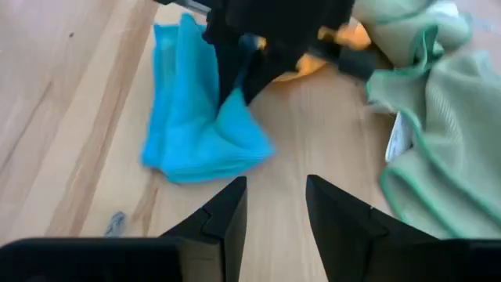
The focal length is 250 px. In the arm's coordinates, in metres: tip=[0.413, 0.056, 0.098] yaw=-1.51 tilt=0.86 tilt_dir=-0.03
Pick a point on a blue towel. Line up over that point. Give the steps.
Blue towel: pixel (196, 117)
Where the gripper would land: (250, 228)
Gap right in the image ≈ -0.051 m
Gap up in the image ≈ 0.088 m
Image right, in the arm's axes = (cos(yaw), sin(yaw)) = (cos(-1.51), sin(-1.51)) = (0.061, -0.998)
Image up, in the arm's axes = (-sin(yaw), cos(yaw)) = (0.998, 0.061)
Move = gap right × image right + gap up × image up = -0.051 × (0.061, -0.998) + 0.088 × (0.998, 0.061) = (0.085, 0.056) m
Target = tip + move = (0.413, 0.056) + (0.085, 0.056) = (0.498, 0.112) m
Distance to move = √(0.085² + 0.056²) = 0.102 m
Lined up already (within 0.02 m)? 0.102 ≥ 0.02, so no
